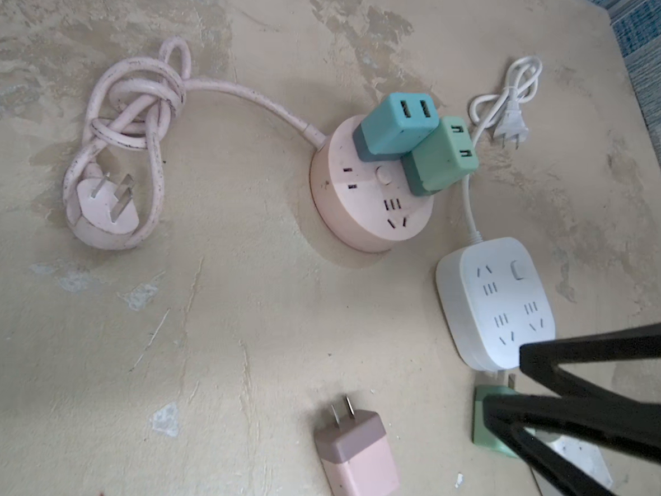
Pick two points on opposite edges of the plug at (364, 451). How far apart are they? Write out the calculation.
True size ≈ 4.4 cm
Edge pixels: (323, 467), (388, 443)
Size in the image = √((388 - 323)² + (467 - 443)²) = 69 px
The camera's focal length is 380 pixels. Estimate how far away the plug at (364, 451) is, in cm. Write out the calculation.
Depth = focal length · true size / size in the image = 380 · 4.4 / 69 = 24.2 cm
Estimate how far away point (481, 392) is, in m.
0.31
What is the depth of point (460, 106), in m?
0.41
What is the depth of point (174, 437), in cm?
21.8
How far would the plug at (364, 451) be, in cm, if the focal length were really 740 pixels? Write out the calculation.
Depth = focal length · true size / size in the image = 740 · 4.4 / 69 = 47.2 cm
